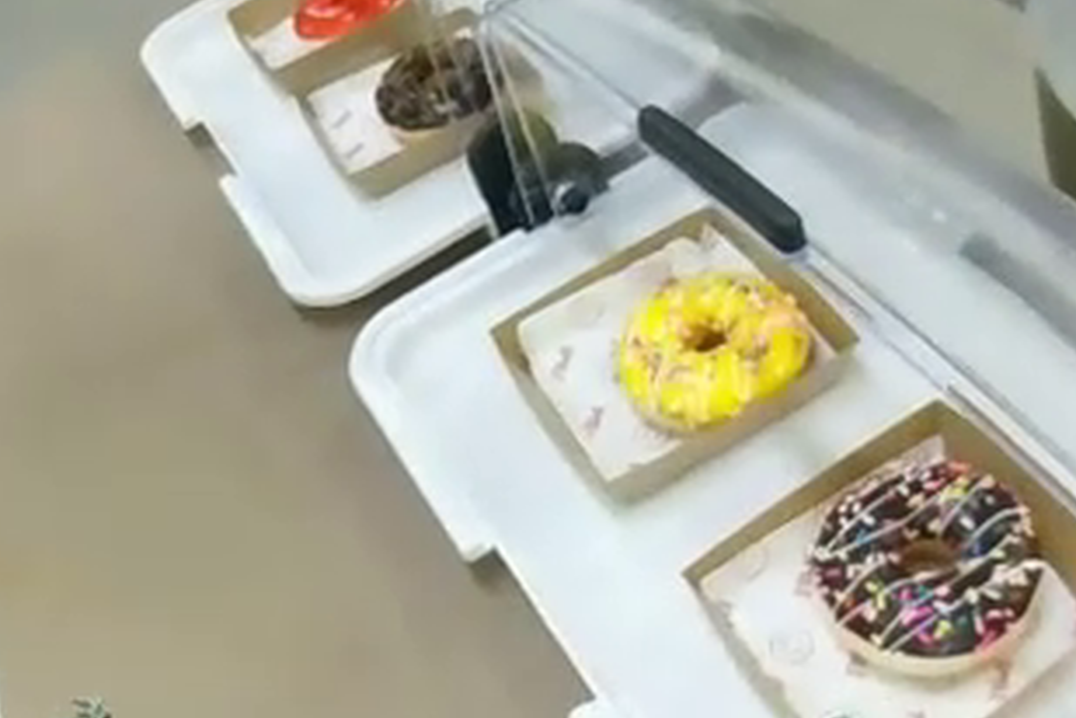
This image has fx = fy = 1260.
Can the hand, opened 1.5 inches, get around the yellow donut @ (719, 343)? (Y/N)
N
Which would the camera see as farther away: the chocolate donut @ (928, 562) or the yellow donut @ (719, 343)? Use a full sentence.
Of the chocolate donut @ (928, 562) and the yellow donut @ (719, 343), the one farther from the camera is the yellow donut.
